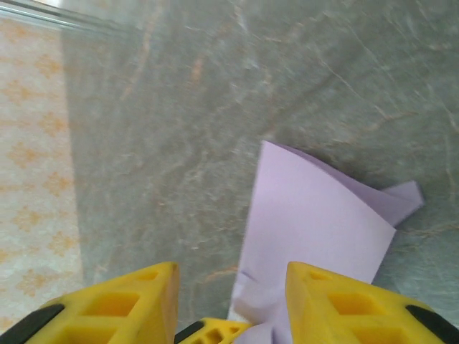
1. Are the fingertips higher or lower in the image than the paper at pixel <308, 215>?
lower
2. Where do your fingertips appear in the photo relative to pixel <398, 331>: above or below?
above
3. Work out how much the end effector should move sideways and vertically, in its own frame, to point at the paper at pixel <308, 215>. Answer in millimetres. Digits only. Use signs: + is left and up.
-42, -20
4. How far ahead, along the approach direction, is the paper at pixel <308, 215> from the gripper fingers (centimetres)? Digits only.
6
